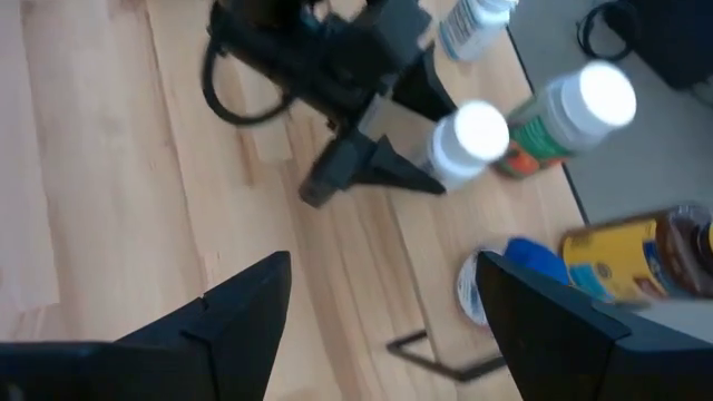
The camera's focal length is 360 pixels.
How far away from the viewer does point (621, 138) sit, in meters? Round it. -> 1.74 meters.
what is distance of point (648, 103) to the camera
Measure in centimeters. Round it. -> 183 centimeters.
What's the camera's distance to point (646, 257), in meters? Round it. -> 0.26 meters.
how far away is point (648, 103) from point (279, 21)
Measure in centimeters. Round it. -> 228 centimeters.
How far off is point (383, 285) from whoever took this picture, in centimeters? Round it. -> 45 centimeters.
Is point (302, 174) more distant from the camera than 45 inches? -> No.
